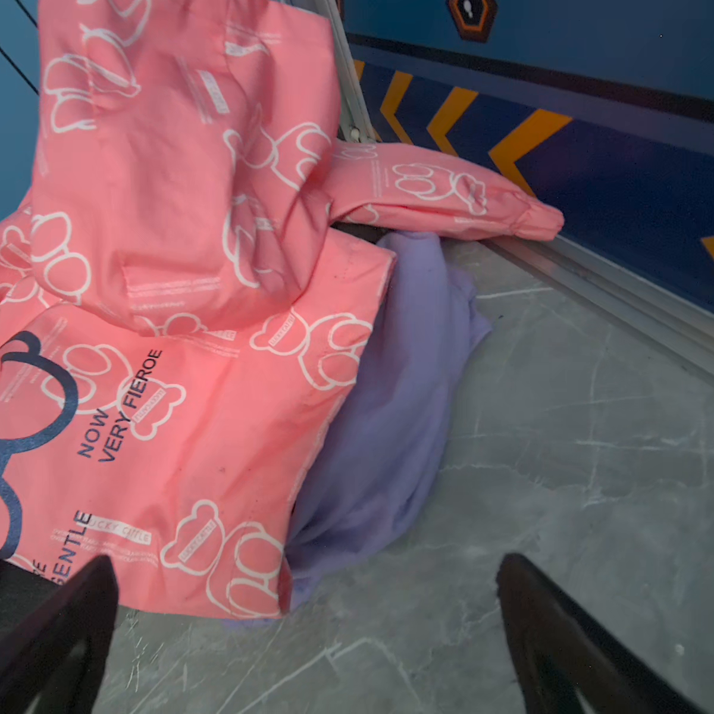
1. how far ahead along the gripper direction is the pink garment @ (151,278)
For the fingertips to be even with the pink garment @ (151,278), the arm must advance 9.8 cm.
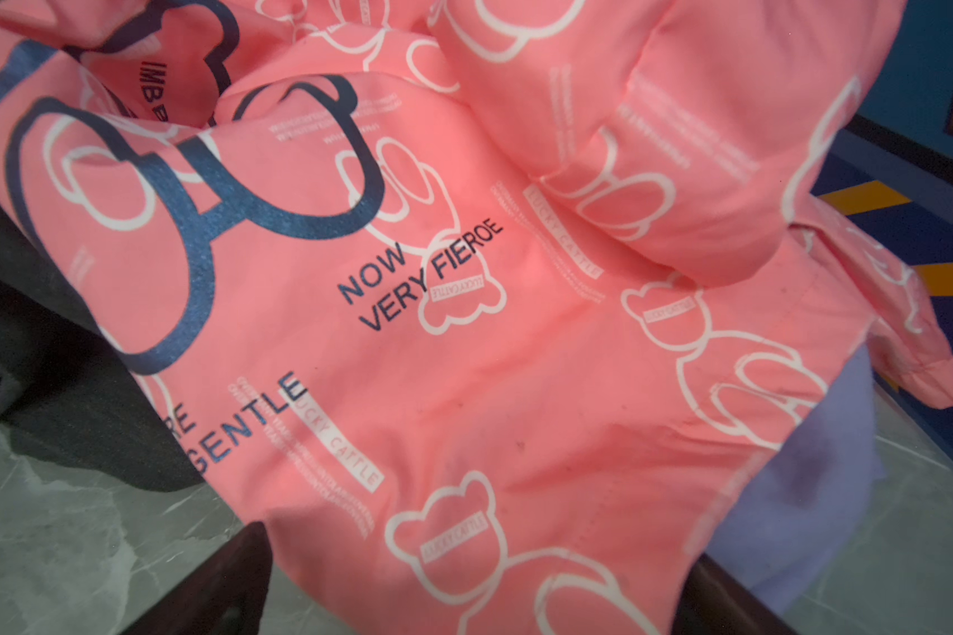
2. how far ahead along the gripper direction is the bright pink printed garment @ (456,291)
For the fingertips to be even with the bright pink printed garment @ (456,291), the arm must advance 5.2 cm.
